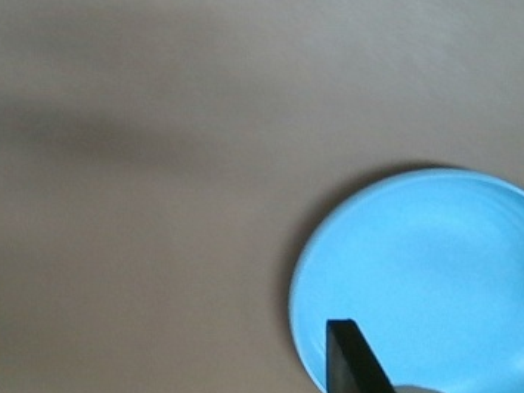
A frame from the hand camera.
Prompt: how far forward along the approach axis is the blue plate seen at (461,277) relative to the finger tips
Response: 8.9 inches

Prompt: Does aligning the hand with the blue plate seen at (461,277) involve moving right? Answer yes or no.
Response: yes

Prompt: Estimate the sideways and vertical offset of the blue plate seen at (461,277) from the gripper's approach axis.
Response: right by 7.8 inches / down by 3.0 inches

